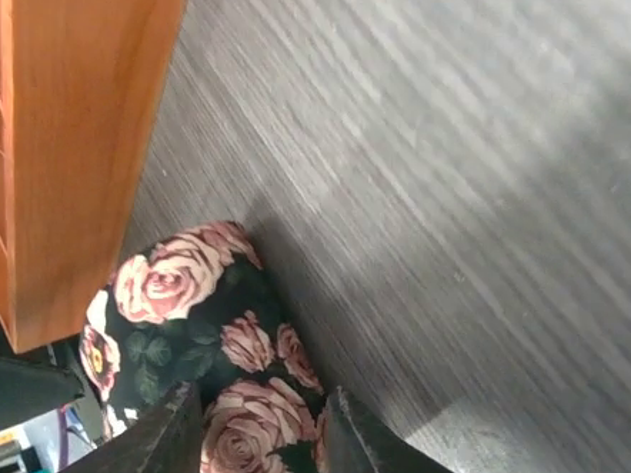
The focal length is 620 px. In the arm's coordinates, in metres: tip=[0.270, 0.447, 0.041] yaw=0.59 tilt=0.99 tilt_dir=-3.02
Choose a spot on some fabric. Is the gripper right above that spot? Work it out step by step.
Fabric: at (187, 322)
Going straight down, the gripper lands at: (264, 393)
Offset right in the image ≈ -0.023 m
Offset up in the image ≈ 0.012 m
Image right, in the arm's axes = (cos(yaw), sin(yaw)) = (cos(0.59), sin(0.59)) = (0.831, 0.556)
Image up, in the arm's axes = (-sin(yaw), cos(yaw)) = (-0.556, 0.831)
Move = offset right * image right + offset up * image up = -0.023 * (0.831, 0.556) + 0.012 * (-0.556, 0.831) = (-0.026, -0.003) m
Goal = tip + move = (0.270, 0.447) + (-0.026, -0.003) = (0.244, 0.444) m
Distance to move = sqrt((-0.026)^2 + (-0.003)^2) = 0.026 m
Lined up (within 0.02 m)? 0.026 >= 0.02, so no
